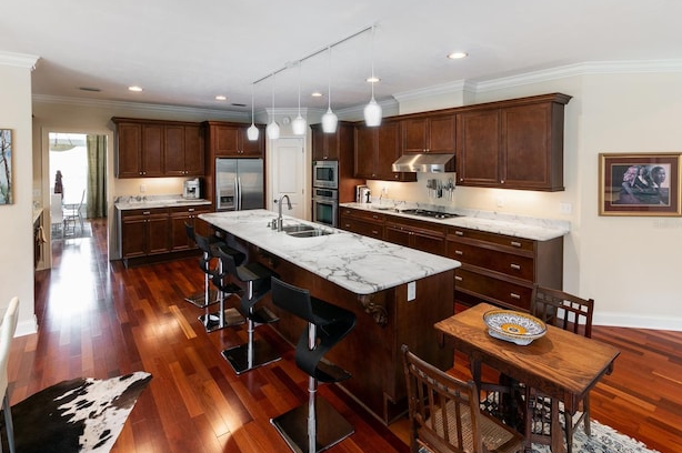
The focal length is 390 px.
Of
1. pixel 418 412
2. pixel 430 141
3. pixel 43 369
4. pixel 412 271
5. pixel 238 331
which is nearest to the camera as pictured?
pixel 418 412

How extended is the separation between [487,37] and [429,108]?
2189 mm

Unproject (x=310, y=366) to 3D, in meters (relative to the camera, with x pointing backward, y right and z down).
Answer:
(-2.19, -0.17, 0.79)

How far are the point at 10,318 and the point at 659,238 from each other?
5381 mm

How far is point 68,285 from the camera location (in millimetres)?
5390

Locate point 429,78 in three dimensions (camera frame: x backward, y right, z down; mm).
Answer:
(-4667, 1061, -1782)

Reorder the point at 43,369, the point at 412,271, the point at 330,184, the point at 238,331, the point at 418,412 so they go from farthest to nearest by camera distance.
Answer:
the point at 330,184, the point at 238,331, the point at 43,369, the point at 412,271, the point at 418,412

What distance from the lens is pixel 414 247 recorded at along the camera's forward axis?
16.9 ft

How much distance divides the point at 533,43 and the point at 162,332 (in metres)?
4.39

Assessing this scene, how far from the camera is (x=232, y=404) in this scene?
9.01 feet

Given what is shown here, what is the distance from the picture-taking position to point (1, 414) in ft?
8.35

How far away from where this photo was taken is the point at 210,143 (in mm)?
6847

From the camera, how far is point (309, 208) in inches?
295

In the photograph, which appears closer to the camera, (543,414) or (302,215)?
(543,414)

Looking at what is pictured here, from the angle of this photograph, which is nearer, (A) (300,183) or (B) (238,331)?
(B) (238,331)

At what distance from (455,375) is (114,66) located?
14.8 feet

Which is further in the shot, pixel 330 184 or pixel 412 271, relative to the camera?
pixel 330 184

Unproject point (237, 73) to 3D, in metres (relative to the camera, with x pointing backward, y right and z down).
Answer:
(-4.50, -1.21, -1.78)

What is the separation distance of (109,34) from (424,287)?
3180 mm

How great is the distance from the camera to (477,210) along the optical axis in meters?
5.10

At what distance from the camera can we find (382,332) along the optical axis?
2548 millimetres

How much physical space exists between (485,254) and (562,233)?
806 millimetres

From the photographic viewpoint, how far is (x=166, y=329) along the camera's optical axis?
3.97 metres
